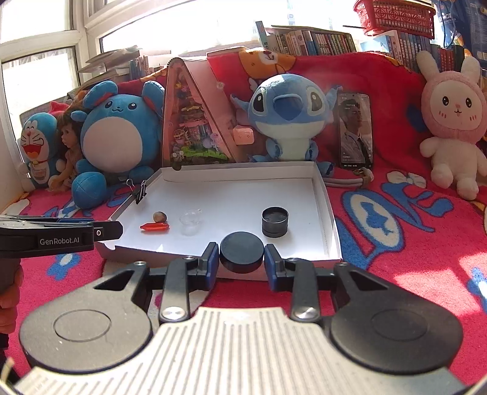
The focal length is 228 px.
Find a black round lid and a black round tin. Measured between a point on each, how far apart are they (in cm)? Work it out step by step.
Black round lid: at (242, 251), depth ≈ 12.5 cm
Black round tin: at (274, 222), depth ≈ 27.1 cm
Offset in the image plane ≈ 4.1 cm
Depth offset = 27.1 - 12.5 = 14.6 cm
Straight-line distance = sqrt(offset in the image plane^2 + depth offset^2) = sqrt(4.1^2 + 14.6^2) = 15.2 cm
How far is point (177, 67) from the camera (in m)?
0.352
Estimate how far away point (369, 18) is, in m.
0.343
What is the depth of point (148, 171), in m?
0.467
